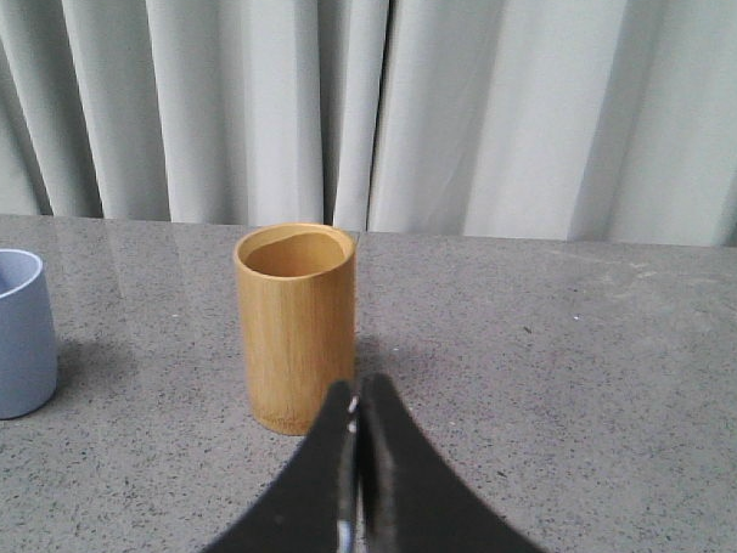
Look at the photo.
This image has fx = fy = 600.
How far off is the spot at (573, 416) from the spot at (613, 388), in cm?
5.2
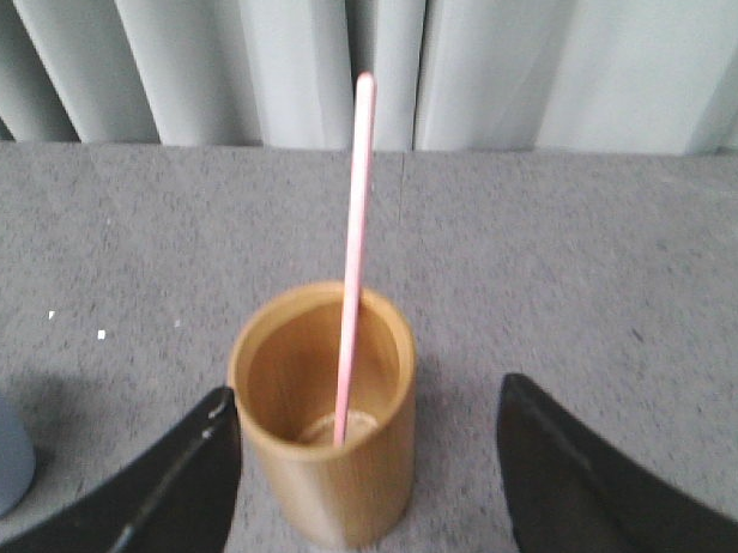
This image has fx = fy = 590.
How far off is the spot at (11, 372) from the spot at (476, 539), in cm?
32.0
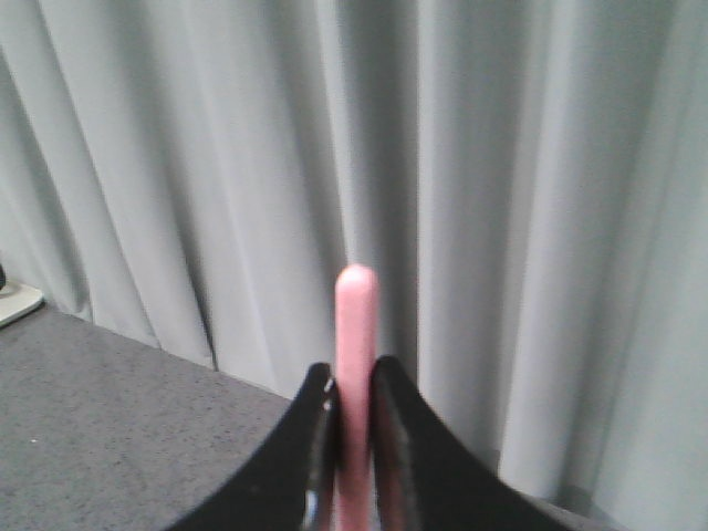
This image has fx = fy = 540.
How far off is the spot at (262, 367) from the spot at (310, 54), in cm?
36.4
